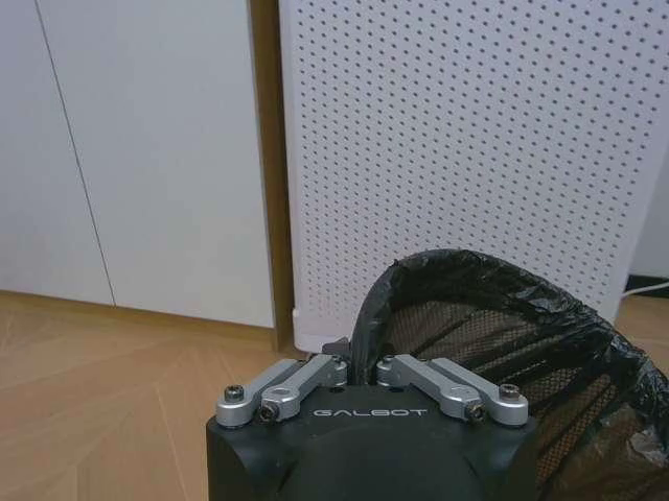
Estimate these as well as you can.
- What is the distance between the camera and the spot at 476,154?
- 60.6 centimeters, roughly.
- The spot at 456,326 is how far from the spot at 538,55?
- approx 43.8 centimeters
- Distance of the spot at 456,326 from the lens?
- Estimated at 29.1 centimeters.
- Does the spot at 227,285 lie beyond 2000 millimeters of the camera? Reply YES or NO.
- NO
